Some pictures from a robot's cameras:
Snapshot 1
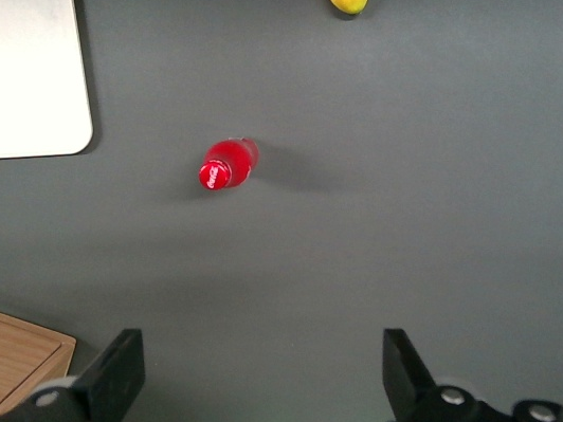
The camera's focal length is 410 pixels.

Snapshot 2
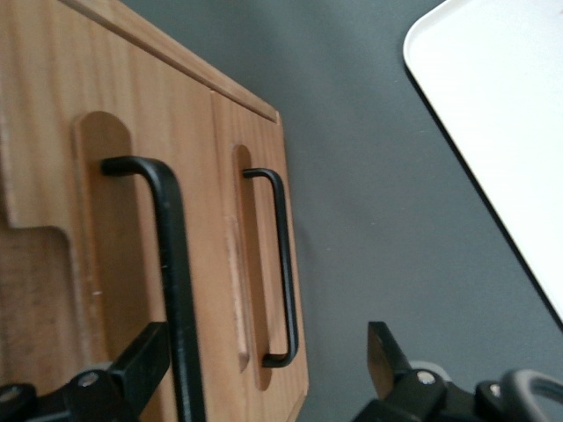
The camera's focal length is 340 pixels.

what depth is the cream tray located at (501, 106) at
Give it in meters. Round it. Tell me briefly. Close to 0.33 m.
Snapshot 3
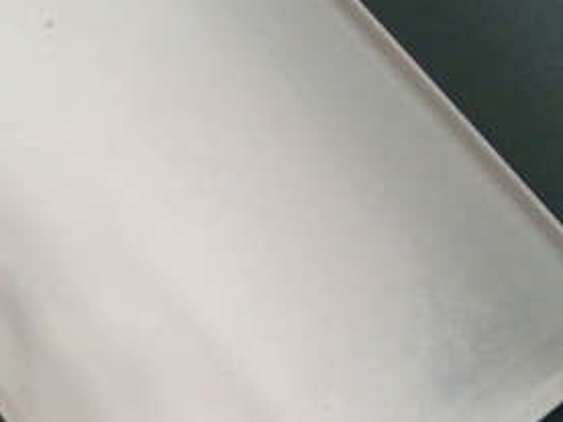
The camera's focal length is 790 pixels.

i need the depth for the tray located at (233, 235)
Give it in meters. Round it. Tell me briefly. 0.39 m, roughly.
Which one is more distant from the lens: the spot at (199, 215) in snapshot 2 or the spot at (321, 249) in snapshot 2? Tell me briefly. The spot at (321, 249) in snapshot 2 is deeper.
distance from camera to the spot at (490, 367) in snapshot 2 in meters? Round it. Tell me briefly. Looks like 0.35 m.
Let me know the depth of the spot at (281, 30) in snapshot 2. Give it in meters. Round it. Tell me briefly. I'd estimate 0.39 m.
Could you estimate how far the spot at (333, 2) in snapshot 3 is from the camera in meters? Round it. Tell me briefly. 0.42 m or so.
